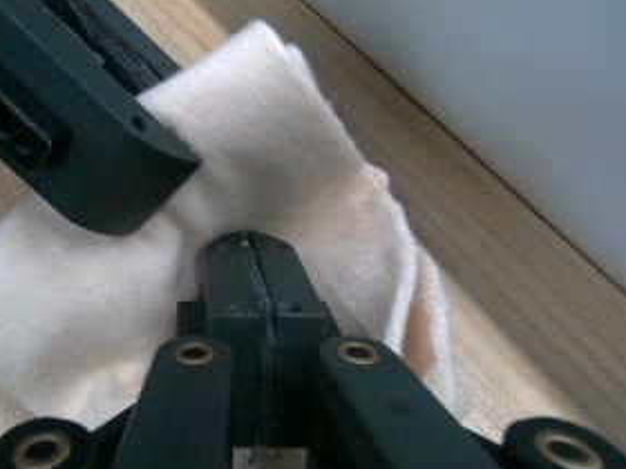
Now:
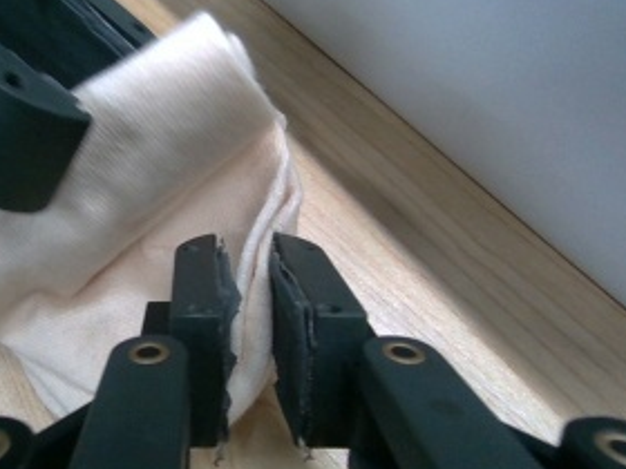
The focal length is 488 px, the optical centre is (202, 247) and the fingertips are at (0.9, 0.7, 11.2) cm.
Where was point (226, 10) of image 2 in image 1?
[269, 12]
